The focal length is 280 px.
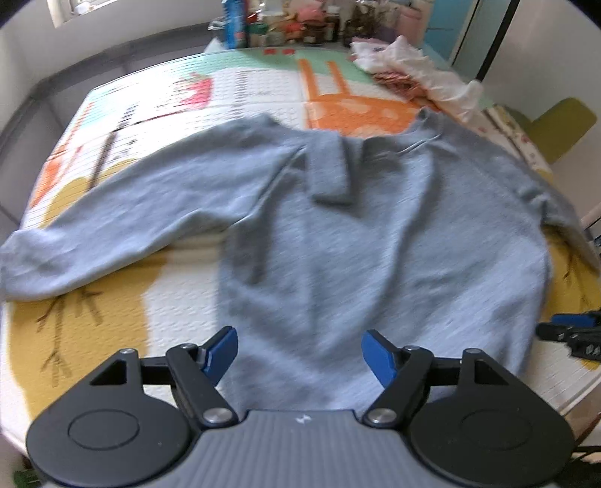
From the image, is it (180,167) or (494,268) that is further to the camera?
(180,167)

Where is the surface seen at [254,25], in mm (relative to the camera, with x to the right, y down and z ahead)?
(-116, -615, 526)

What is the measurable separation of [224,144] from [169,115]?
18.7 cm

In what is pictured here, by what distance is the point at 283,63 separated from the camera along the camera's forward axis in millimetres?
532

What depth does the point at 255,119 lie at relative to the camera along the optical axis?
1.232 ft

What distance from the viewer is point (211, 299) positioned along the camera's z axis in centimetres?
28.2

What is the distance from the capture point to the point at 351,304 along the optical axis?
281 mm

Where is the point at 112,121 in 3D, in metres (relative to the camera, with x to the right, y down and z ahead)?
(-0.393, -0.299, 0.440)

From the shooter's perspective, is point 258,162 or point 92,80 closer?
point 258,162

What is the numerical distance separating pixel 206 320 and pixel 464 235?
1.088 ft

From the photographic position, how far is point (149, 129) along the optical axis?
16.29 inches

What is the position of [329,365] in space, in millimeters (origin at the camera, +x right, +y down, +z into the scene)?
(28, 96, 253)

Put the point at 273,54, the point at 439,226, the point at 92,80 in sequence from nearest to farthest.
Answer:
the point at 439,226, the point at 273,54, the point at 92,80

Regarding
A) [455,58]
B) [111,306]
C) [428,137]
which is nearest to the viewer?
[111,306]

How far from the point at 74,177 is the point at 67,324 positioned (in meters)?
0.28

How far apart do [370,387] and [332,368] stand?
0.134ft

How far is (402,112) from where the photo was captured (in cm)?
46.2

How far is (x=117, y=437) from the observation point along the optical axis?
0.04 metres

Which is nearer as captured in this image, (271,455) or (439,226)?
(271,455)

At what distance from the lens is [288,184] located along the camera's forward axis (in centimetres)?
33.7

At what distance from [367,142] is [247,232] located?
215mm

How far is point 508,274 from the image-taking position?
0.943 ft

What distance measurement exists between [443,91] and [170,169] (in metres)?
0.55
